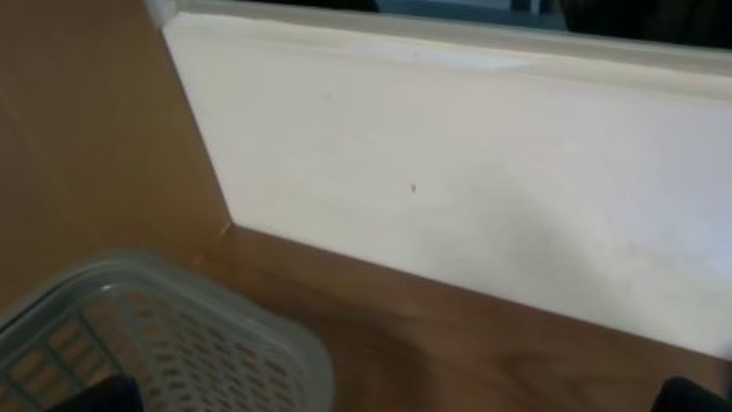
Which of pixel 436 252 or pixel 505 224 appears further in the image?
pixel 436 252

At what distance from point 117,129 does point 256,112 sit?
17.5 cm

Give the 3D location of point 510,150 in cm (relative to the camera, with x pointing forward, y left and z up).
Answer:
(60.2, -16.4, 6.3)

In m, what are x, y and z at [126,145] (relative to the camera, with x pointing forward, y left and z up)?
(0.716, 0.312, 0.078)

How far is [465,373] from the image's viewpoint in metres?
0.688

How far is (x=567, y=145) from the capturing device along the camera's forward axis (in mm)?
564

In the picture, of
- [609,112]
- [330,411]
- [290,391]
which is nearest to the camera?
[330,411]

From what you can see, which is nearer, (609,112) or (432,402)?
(609,112)

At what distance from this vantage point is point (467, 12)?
570 mm

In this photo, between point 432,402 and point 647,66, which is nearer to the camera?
point 647,66

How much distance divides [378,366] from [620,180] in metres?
0.382

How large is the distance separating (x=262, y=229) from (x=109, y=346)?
0.409m

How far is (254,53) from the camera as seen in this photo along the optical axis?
0.677 metres

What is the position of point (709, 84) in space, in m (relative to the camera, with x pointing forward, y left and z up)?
(0.465, -0.309, 0.109)

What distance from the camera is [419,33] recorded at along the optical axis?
0.574 m

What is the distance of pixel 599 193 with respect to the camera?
58.5 centimetres

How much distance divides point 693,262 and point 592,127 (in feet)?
0.686

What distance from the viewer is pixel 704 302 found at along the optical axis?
616mm

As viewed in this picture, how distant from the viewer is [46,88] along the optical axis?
601 millimetres

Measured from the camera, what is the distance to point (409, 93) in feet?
2.008

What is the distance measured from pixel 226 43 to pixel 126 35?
120mm

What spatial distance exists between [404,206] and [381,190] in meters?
0.039

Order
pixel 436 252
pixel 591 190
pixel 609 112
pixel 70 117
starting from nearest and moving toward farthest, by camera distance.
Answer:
pixel 609 112 → pixel 591 190 → pixel 70 117 → pixel 436 252
